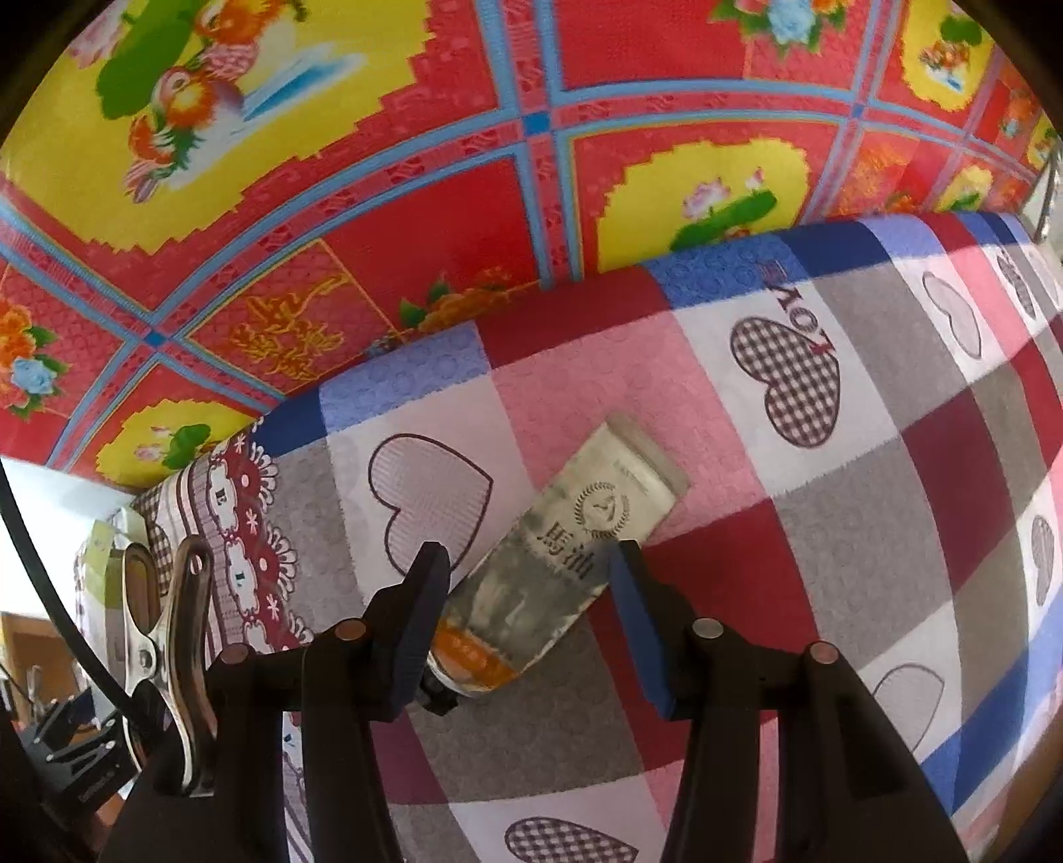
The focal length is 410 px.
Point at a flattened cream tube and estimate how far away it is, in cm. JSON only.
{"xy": [564, 565], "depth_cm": 11.8}
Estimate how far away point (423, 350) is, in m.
0.163
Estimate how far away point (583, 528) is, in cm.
12.2
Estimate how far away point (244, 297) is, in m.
0.112
